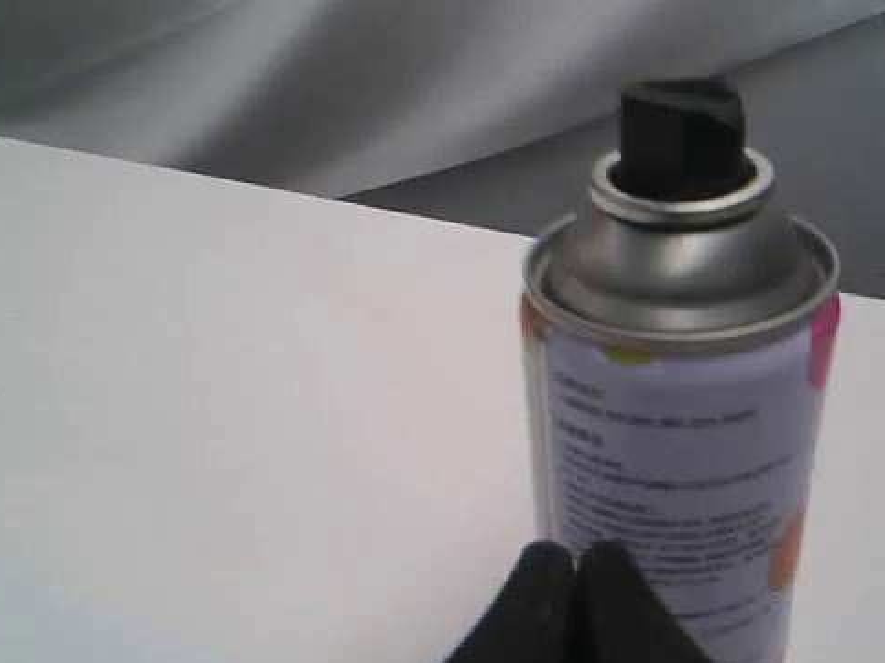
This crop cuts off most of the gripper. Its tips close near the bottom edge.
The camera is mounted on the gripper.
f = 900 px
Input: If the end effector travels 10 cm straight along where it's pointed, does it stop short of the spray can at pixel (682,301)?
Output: no
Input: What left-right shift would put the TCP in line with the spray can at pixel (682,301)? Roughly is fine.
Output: right by 2 cm
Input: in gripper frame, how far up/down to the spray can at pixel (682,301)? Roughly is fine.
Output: up by 4 cm
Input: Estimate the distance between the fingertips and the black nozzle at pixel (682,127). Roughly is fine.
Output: approx. 8 cm
